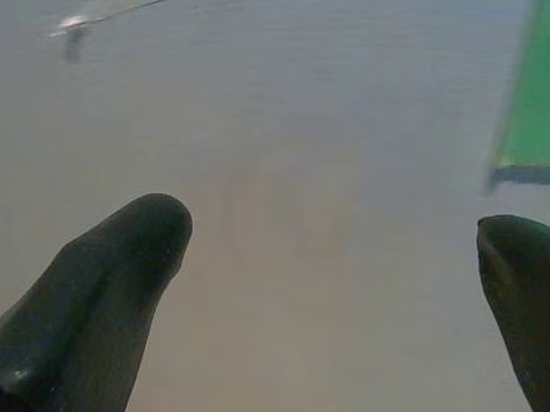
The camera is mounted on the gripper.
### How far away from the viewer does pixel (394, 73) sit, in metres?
0.208 m.

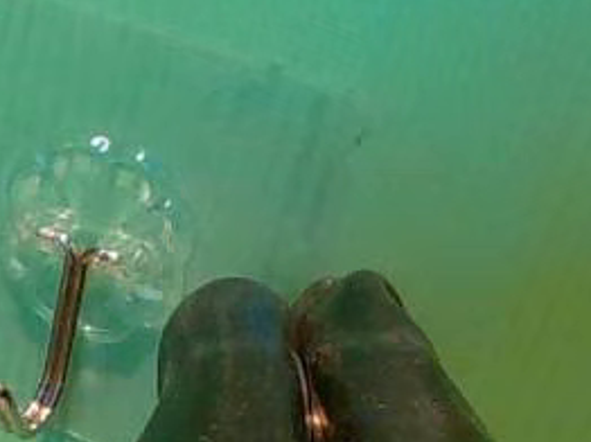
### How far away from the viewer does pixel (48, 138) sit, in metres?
0.116 m.

